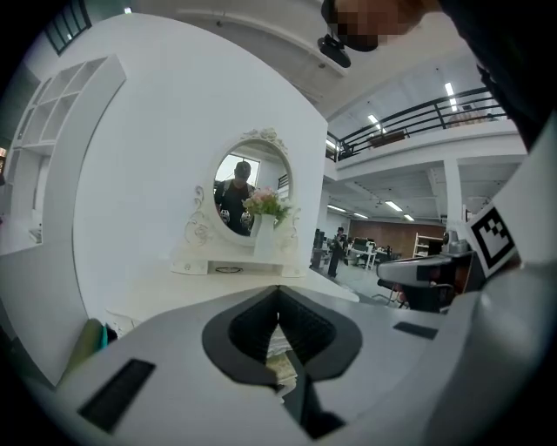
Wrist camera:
1. Check if the point at <360, 145> is closer to camera than the point at <181, 164>. Reply YES or NO.
NO
2. More than 40 centimeters between the camera and the point at <244, 179>? Reply YES or NO.
YES
3. Need depth of the point at <160, 201> from the camera.
51.1 centimeters
4. Is the separation between the point at <176, 125> and the camera under 20 centimeters? Reply YES or NO.
NO
5. What distance is the point at <268, 111> from the camera at?
69.0 centimeters
